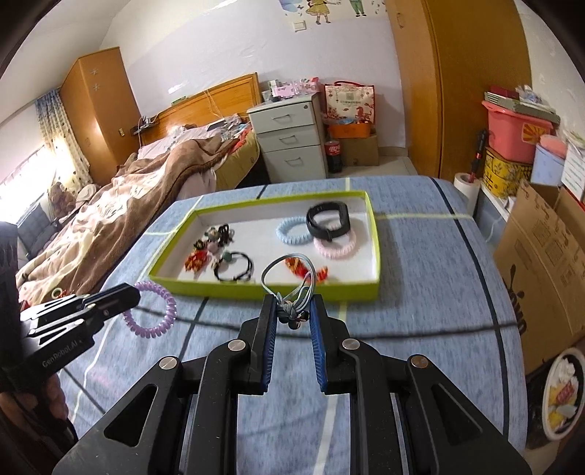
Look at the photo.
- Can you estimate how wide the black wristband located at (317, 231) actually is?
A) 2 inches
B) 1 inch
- A) 2 inches
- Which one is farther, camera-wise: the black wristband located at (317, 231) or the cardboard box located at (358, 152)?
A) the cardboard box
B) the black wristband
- A) the cardboard box
